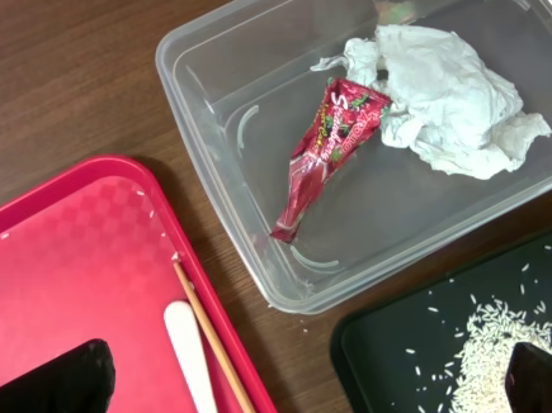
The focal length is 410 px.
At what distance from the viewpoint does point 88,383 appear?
0.088 m

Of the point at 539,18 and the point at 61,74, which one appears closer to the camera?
the point at 539,18

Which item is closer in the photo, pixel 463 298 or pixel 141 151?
pixel 463 298

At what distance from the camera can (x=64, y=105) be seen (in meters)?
0.374

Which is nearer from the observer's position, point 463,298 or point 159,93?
point 463,298

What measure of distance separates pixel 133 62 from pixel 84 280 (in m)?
0.191

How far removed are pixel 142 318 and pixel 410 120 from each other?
25.4 centimetres

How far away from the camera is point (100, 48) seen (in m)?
0.381

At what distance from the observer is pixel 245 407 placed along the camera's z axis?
29.6cm

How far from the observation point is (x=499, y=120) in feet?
0.855

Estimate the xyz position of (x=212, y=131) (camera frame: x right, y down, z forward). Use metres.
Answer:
(-0.050, -0.060, 0.335)

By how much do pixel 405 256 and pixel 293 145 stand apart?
0.151 m

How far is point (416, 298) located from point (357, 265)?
51mm

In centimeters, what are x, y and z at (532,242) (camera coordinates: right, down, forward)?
(19.7, 2.8, 30.0)

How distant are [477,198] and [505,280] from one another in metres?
0.066

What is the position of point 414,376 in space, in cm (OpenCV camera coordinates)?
(10.1, 12.5, 29.2)

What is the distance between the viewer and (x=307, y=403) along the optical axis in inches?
11.80

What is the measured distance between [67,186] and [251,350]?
197 mm

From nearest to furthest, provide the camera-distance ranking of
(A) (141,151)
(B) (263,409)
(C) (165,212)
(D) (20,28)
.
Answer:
1. (B) (263,409)
2. (C) (165,212)
3. (A) (141,151)
4. (D) (20,28)

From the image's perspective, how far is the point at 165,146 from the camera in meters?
0.355

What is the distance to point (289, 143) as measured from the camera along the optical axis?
0.336 metres

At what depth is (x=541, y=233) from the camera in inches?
11.75

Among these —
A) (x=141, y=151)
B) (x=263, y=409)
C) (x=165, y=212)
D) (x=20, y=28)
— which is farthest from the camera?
(x=20, y=28)
